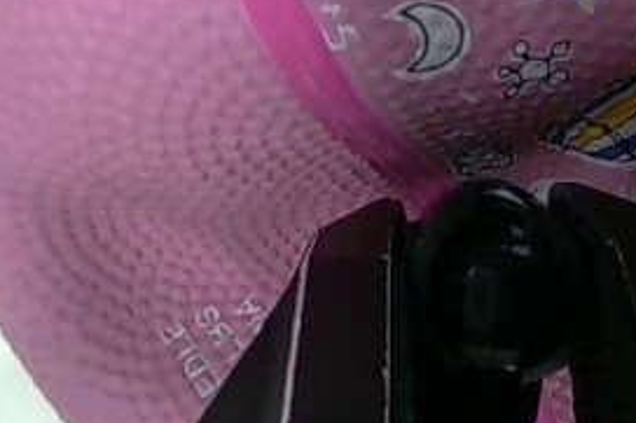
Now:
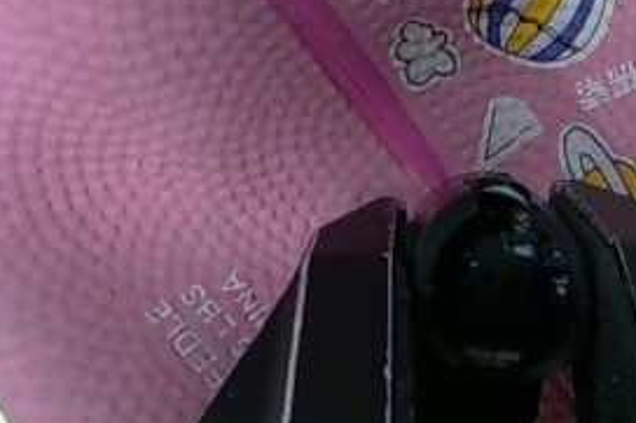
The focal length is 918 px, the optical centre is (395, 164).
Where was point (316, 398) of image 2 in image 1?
on the gripper
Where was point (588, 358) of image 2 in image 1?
on the gripper
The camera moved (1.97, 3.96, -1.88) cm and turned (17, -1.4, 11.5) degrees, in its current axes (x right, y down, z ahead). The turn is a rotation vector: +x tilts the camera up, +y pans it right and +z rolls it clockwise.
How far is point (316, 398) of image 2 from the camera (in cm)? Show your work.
In image 1: it moves with the camera, so can't triangulate
Depth by eye ≈ 6.5 cm
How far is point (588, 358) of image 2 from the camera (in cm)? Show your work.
In image 1: it moves with the camera, so can't triangulate
Depth by eye ≈ 8.4 cm
